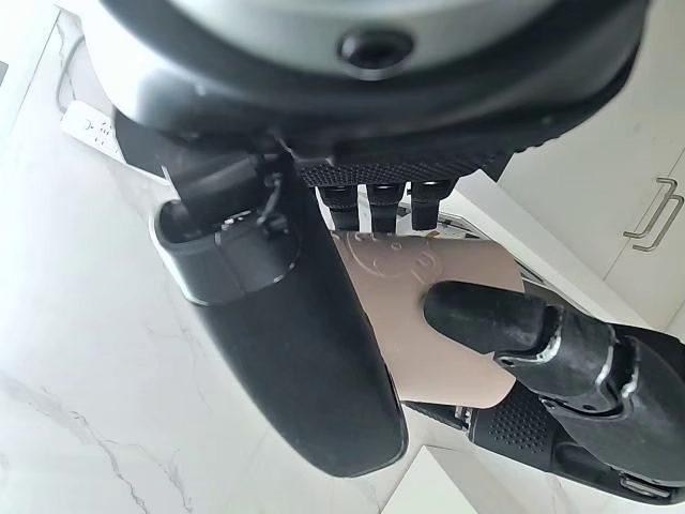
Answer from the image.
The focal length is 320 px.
(1) Okay, the point at column 387, row 381 versus the point at column 97, row 165: which one's closer to the camera? Reply in plain English.
Solution: Closer: the point at column 387, row 381
(2) Of the point at column 640, row 49 and the point at column 291, row 212, which one is farther from the camera? Reply in plain English.
Solution: I think the point at column 640, row 49.
(3) Given the point at column 67, row 102 and the point at column 457, row 152, return the one closer to the camera. Reply in plain English.
Solution: The point at column 457, row 152, I think.
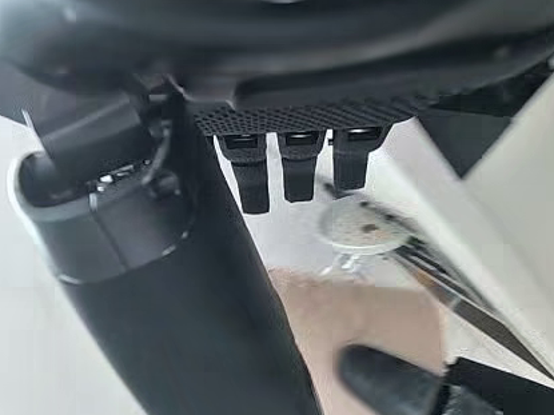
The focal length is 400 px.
(4) Okay, the point at column 194, row 367 versus the point at column 359, row 222: which one's closer to the camera? Reply in plain English.
Solution: Closer: the point at column 194, row 367
(5) Of the point at column 382, row 223 and the point at column 92, row 274, which one is farther from the camera? Reply in plain English.
Solution: I think the point at column 382, row 223.
(6) Given the point at column 358, row 355 and the point at column 144, row 276, return the one closer to the camera. Reply in plain English.
Solution: The point at column 144, row 276, I think.
